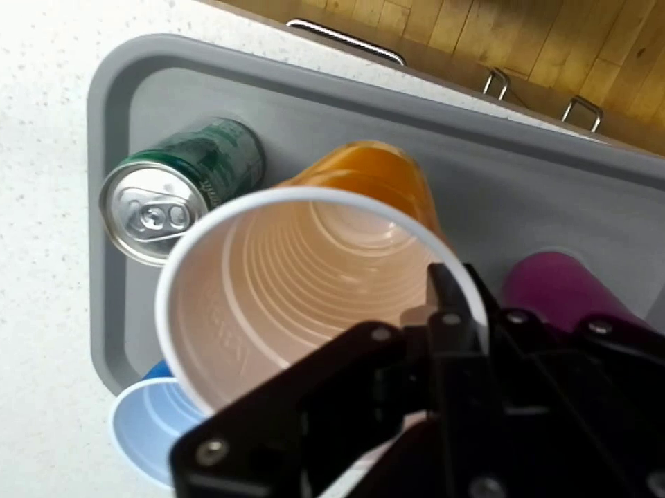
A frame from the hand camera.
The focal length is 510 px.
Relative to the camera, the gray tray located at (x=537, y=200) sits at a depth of 32.2 cm.
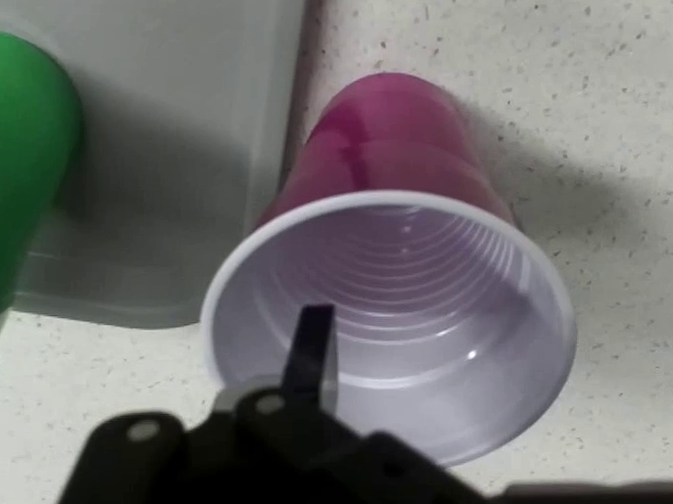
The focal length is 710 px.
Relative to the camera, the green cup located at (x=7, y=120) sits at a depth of 21.7 cm.
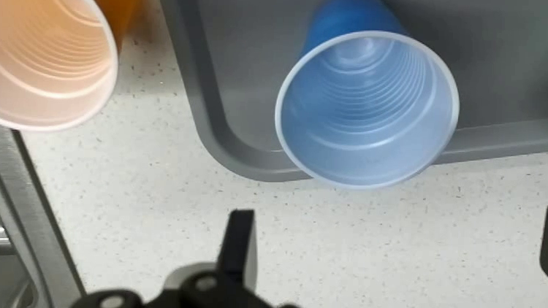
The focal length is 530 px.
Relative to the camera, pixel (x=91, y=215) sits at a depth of 47.0 cm.
